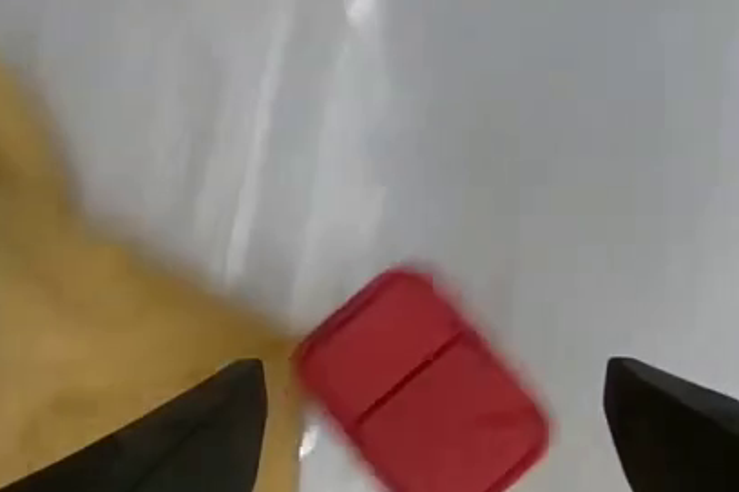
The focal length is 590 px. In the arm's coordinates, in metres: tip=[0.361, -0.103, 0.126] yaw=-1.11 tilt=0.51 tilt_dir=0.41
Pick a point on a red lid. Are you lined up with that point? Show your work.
Red lid: at (430, 404)
Spot straight below the gripper: (419, 380)
Offset right in the image ≈ 0.002 m
Offset up in the image ≈ -0.007 m
Image right, in the arm's axes = (cos(yaw), sin(yaw)) = (cos(-1.11), sin(-1.11)) = (0.445, -0.896)
Image up, in the arm's axes = (-sin(yaw), cos(yaw)) = (0.896, 0.445)
Move = offset right × image right + offset up × image up = 0.002 × (0.445, -0.896) + (-0.007) × (0.896, 0.445) = (-0.005, -0.005) m
Goal = tip + move = (0.361, -0.103) + (-0.005, -0.005) = (0.356, -0.108) m
Length of the move = √((-0.005)² + (-0.005)²) = 0.007 m
Lined up (within 0.02 m)? 0.007 < 0.02, so yes
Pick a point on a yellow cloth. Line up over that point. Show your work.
Yellow cloth: at (67, 335)
Spot straight below the gripper: (419, 380)
Offset right in the image ≈ -0.118 m
Offset up in the image ≈ 0.014 m
Image right, in the arm's axes = (cos(yaw), sin(yaw)) = (cos(-1.11), sin(-1.11)) = (0.445, -0.896)
Image up, in the arm's axes = (-sin(yaw), cos(yaw)) = (0.896, 0.445)
Move = offset right × image right + offset up × image up = -0.118 × (0.445, -0.896) + 0.014 × (0.896, 0.445) = (-0.040, 0.112) m
Goal = tip + move = (0.361, -0.103) + (-0.040, 0.112) = (0.321, 0.009) m
Length of the move = √((-0.040)² + 0.112²) = 0.119 m
Lined up to begin with (within 0.02 m)? 0.119 ≥ 0.02, so no
